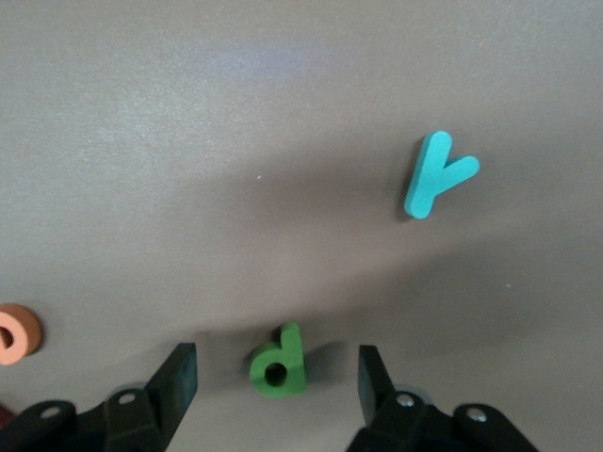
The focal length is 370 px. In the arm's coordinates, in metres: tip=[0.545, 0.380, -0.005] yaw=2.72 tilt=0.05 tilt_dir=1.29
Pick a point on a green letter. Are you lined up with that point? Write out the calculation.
Green letter: at (279, 359)
Spot straight below the gripper: (279, 360)
Gap right in the image ≈ 0.001 m
Gap up in the image ≈ 0.004 m
Image right, in the arm's axes = (cos(yaw), sin(yaw)) = (cos(2.72), sin(2.72)) = (-0.912, 0.409)
Image up, in the arm's axes = (-sin(yaw), cos(yaw)) = (-0.409, -0.912)
Move = gap right × image right + gap up × image up = 0.001 × (-0.912, 0.409) + 0.004 × (-0.409, -0.912) = (-0.003, -0.003) m
Goal = tip + move = (0.545, 0.380) + (-0.003, -0.003) = (0.542, 0.377) m
Distance to move = √((-0.003)² + (-0.003)²) = 0.004 m
Lined up (within 0.02 m)? 0.004 < 0.02, so yes
